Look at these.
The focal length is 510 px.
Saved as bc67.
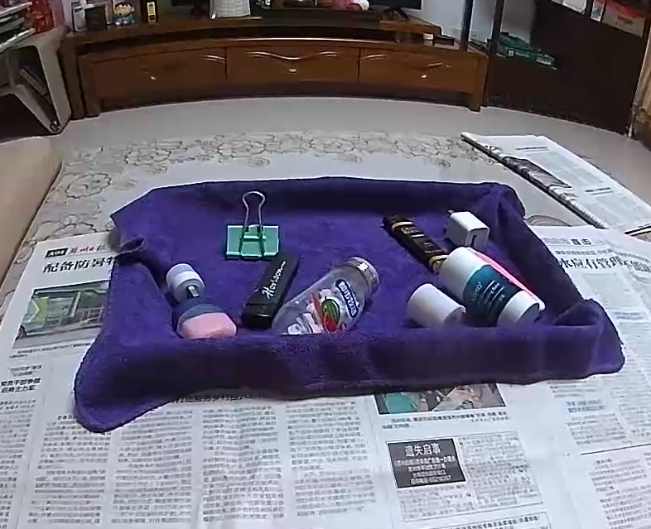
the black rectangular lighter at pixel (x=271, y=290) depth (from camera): 14.2 in.
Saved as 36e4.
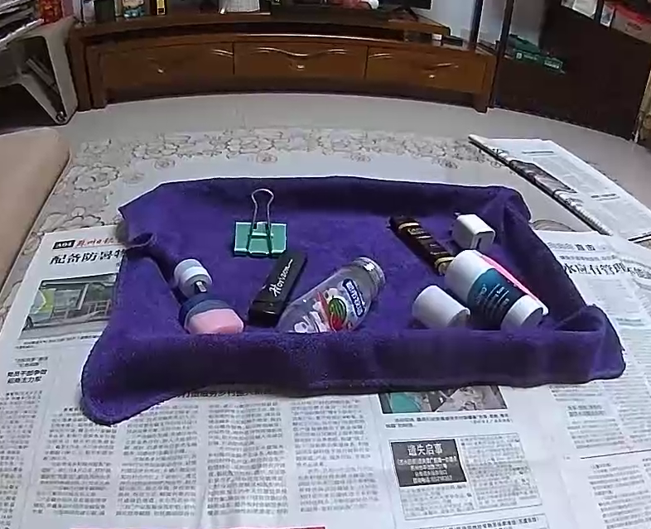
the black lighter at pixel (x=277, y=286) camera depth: 14.4 in.
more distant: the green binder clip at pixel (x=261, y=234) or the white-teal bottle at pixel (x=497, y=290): The green binder clip.
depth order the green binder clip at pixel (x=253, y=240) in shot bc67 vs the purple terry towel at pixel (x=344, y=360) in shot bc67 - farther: The green binder clip.
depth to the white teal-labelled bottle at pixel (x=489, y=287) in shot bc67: 14.0 in.
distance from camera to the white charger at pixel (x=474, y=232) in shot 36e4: 17.2 in.
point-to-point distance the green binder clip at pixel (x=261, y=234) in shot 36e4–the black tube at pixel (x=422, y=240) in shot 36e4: 5.4 in.
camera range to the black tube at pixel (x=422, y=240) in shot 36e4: 17.3 in.
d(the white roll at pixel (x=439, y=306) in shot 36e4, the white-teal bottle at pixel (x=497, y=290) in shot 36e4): 2.0 in.
